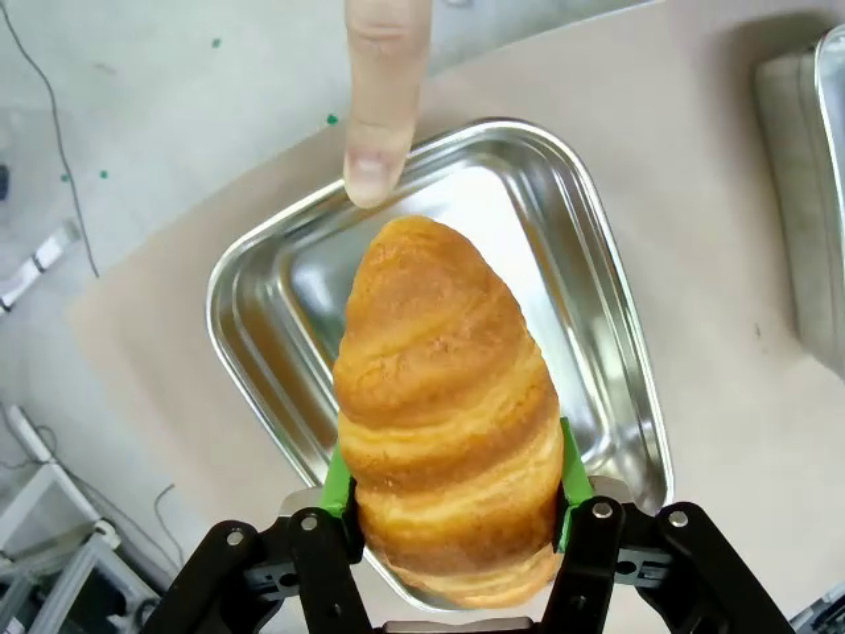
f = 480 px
<question>The bread is how far from the camera?</question>
<answer>10.3 centimeters</answer>
<question>the bread, width</question>
<answer>5.3 centimeters</answer>
